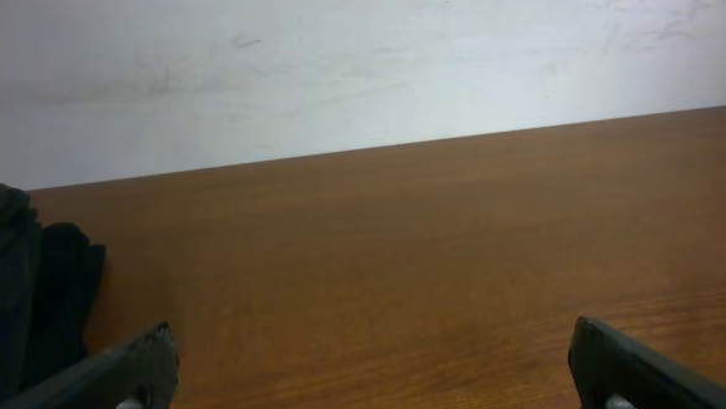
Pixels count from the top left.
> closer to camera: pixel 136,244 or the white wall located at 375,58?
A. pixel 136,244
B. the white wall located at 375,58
A
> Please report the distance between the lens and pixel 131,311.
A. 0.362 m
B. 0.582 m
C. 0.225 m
A
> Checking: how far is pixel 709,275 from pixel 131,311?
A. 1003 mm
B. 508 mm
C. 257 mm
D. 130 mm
B
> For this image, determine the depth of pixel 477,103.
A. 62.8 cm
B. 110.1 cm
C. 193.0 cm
A
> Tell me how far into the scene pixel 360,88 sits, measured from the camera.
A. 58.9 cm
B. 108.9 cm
A
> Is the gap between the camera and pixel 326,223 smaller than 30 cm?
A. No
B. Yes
A
